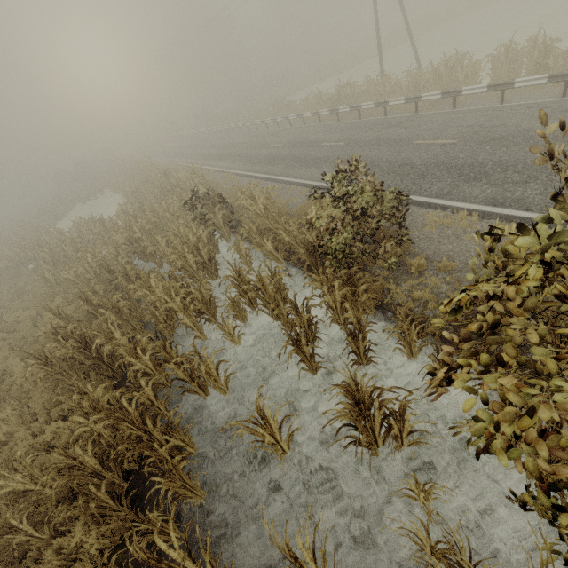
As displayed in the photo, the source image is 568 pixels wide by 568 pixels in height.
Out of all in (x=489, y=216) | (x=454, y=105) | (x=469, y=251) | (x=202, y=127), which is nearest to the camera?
(x=469, y=251)

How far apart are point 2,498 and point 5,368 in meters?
5.29

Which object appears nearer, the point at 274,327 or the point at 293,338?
the point at 293,338

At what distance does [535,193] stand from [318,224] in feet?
17.7

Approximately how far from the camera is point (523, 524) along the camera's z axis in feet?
11.4

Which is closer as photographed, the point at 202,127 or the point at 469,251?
the point at 469,251

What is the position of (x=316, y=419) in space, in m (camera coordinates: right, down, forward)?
(0.60, 2.52, 5.29)

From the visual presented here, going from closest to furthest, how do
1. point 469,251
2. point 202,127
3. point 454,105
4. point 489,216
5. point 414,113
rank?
point 469,251
point 489,216
point 454,105
point 414,113
point 202,127

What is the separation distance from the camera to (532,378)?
2.53 m

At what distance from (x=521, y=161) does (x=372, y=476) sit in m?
9.04

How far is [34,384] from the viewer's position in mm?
8344

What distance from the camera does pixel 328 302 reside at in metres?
5.97

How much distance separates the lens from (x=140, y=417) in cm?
519

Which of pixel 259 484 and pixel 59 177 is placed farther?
pixel 59 177

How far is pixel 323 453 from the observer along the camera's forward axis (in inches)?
189

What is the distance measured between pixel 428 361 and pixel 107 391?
298 inches

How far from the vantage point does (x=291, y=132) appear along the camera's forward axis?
2131 centimetres

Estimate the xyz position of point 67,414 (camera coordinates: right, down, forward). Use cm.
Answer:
(-529, 319, 692)

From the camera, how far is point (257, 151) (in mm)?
20484
